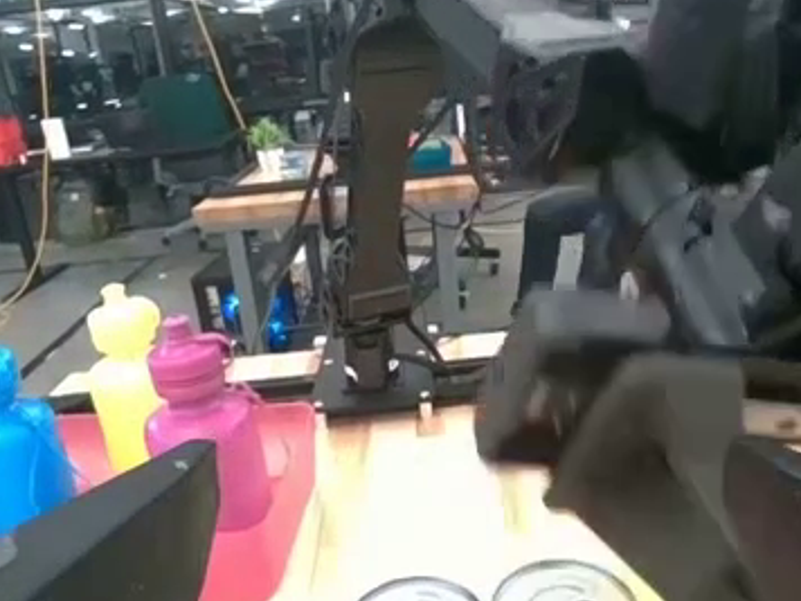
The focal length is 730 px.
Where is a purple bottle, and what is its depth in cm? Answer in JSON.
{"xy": [205, 413], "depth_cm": 46.7}
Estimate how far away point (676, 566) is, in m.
0.171
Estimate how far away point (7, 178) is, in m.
4.085
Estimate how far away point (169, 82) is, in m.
3.829
